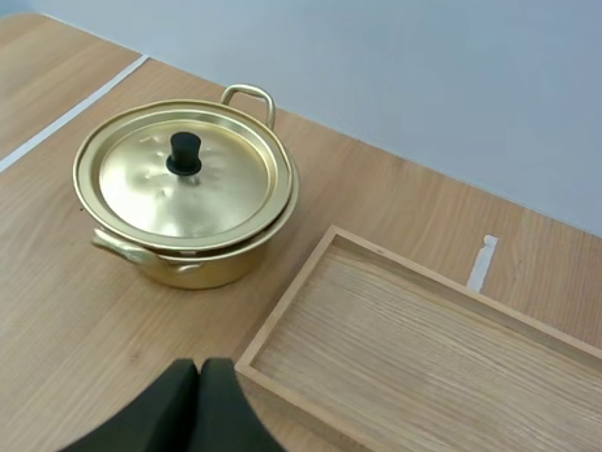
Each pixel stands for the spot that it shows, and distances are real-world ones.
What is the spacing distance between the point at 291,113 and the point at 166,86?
150mm

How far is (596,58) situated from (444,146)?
0.483 ft

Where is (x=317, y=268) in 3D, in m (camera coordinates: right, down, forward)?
(0.014, 0.036, 0.428)

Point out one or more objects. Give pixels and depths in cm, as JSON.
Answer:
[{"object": "tray", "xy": [452, 370], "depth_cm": 38.3}]

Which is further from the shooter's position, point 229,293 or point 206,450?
point 229,293

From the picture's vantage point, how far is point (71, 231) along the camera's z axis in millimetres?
434

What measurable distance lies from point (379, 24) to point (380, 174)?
0.143 metres

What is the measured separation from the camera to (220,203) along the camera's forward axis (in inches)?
14.81

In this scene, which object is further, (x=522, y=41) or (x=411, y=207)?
(x=411, y=207)

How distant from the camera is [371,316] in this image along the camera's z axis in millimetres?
405

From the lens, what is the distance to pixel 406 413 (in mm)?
356

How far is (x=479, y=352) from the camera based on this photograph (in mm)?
396

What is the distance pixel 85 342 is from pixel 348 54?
1.156 ft

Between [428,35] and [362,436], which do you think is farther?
[428,35]

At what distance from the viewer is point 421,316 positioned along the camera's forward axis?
410mm

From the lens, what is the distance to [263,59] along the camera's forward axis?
21.50 inches

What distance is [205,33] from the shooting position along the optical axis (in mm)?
558

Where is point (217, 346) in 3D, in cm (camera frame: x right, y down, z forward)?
(-6.4, 9.2, 38.0)
